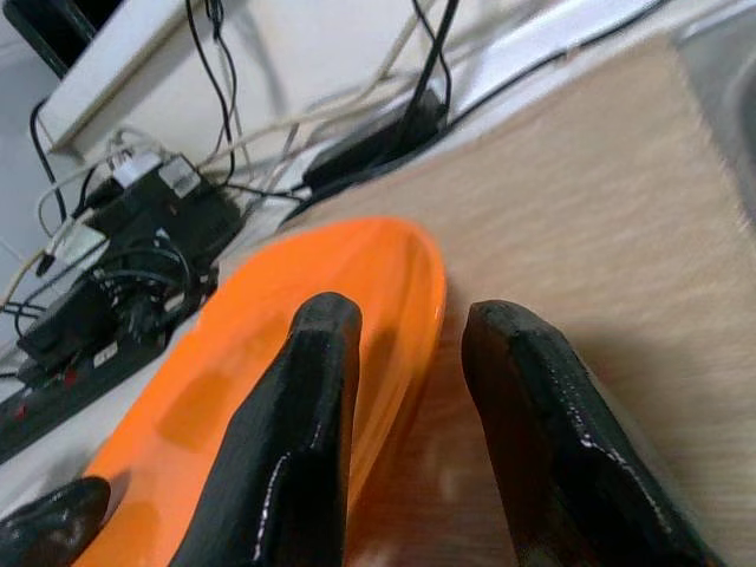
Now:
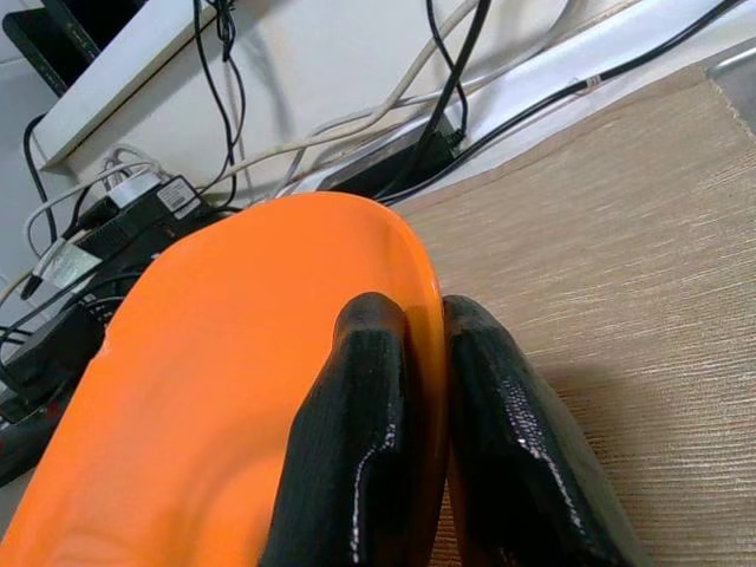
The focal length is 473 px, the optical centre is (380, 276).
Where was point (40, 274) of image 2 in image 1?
[52, 253]
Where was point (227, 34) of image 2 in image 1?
[216, 16]
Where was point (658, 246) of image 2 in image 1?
[602, 206]
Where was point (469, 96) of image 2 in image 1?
[454, 68]
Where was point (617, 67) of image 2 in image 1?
[594, 36]
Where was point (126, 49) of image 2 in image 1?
[123, 30]
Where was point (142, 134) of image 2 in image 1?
[143, 113]
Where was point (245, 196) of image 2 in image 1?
[243, 173]
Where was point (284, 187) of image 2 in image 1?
[281, 162]
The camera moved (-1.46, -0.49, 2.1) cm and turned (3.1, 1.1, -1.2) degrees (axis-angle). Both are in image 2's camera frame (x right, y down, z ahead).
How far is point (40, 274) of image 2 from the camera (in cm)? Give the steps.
In image 1: (52, 253)
Lens distortion: small
Corrected for the turn = (52, 253) rotated by (-3.1, -1.1, 1.2) degrees = (39, 271)
Shift in y = 271 - 274 = -3 px, too small to triangulate
Depth by eye ≈ 47.1 cm
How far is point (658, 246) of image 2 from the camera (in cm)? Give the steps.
In image 1: (602, 206)
Lens distortion: small
Corrected for the turn = (602, 206) rotated by (-3.1, -1.1, 1.2) degrees = (591, 237)
Shift in x = 591 - 658 = -67 px
Pixels from centre = 591 - 380 = 211 px
Depth = (focal length · move right - pixels from centre · move ahead) / shift = (473 · (-1.46) - 211 · 2.1) / (-67) = (-690.58 - 443.1) / (-67) = -1133.68 / (-67) = 16.9 cm
